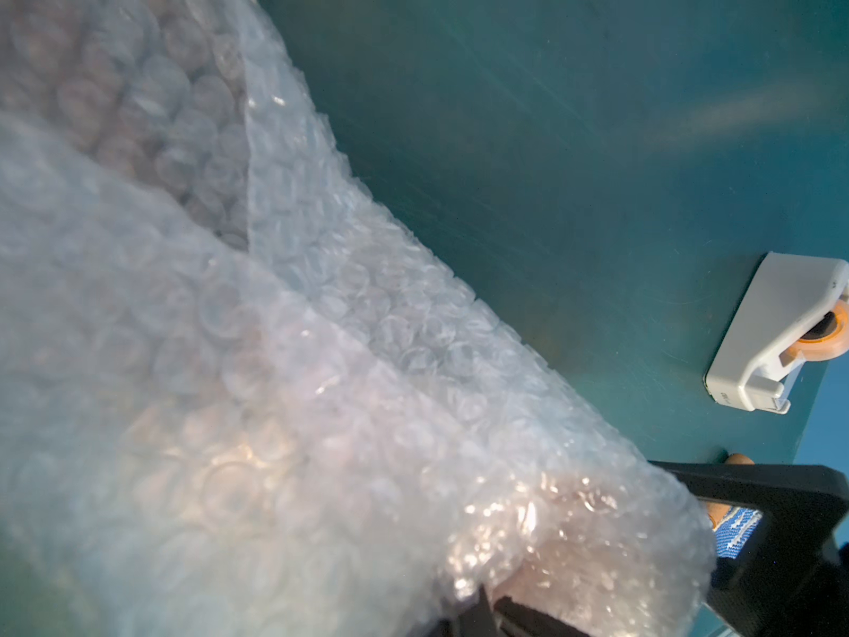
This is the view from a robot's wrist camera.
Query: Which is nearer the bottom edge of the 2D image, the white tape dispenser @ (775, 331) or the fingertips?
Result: the fingertips
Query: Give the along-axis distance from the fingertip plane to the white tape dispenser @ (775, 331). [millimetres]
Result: 165 millimetres
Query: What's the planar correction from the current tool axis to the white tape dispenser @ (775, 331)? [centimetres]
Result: right by 23 centimetres, then down by 3 centimetres
